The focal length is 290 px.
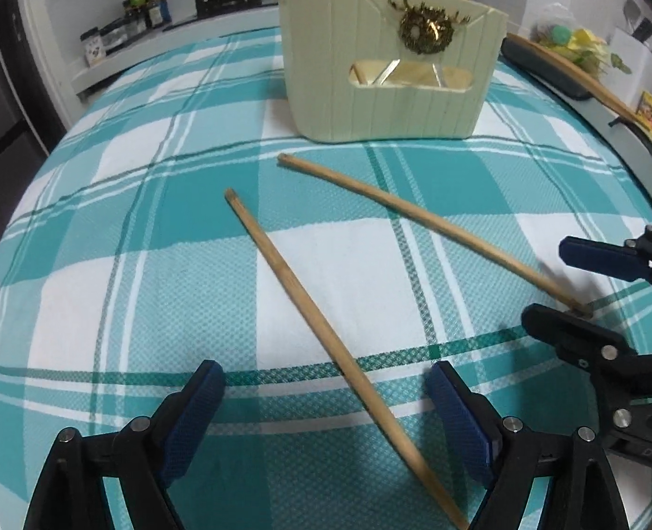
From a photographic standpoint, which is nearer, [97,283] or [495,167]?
[97,283]

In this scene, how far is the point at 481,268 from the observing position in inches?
5.58

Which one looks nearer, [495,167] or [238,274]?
[238,274]

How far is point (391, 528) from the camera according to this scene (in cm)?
7.5

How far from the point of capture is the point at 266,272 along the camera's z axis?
5.53 inches

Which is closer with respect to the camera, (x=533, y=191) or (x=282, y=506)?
(x=282, y=506)

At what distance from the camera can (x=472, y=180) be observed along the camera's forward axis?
18.1 cm

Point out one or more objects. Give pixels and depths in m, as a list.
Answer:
- teal plaid tablecloth (93, 303): 0.131 m

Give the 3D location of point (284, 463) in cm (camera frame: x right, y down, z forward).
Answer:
(-1.6, 7.8, 9.3)

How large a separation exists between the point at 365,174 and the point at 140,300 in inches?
6.05

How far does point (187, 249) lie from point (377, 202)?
4.42 inches

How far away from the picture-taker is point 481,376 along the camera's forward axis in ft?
0.36

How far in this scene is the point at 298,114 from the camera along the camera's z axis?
0.633 ft

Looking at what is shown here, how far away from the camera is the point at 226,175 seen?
7.21 inches

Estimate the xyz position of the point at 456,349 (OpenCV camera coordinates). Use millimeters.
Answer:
(59, 37, 117)

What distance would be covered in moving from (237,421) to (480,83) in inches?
10.38

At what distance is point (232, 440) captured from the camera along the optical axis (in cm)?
9.8

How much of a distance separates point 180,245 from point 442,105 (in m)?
0.20
